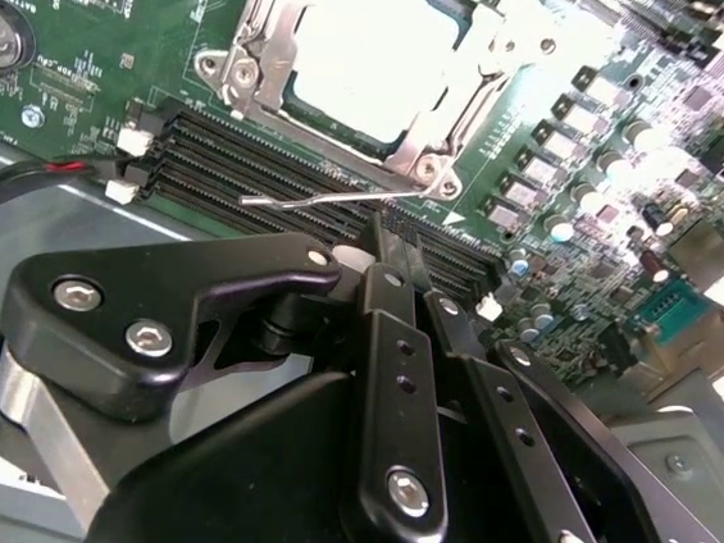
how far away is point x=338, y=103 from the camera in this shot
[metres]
0.164 m.
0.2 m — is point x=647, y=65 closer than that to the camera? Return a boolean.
True
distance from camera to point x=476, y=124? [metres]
0.171 m.
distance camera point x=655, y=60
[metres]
0.162 m.
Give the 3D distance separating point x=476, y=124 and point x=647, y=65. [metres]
0.055 m.
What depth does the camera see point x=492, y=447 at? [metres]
0.082 m.
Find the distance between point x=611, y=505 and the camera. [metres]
0.093 m.
